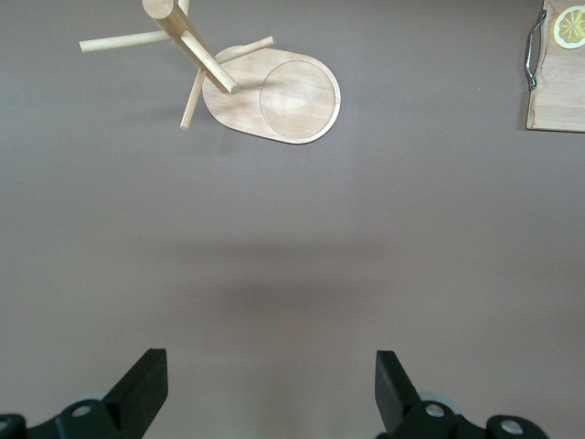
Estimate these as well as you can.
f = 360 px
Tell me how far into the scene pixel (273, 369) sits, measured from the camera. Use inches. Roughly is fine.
25 in
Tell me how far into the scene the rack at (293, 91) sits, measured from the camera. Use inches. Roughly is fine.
22 in
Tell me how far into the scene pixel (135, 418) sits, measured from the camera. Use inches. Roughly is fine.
5 in
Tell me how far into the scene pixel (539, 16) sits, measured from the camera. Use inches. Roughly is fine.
22 in
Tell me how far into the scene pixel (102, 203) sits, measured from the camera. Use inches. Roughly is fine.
23 in
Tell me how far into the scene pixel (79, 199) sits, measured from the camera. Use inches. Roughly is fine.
23 in
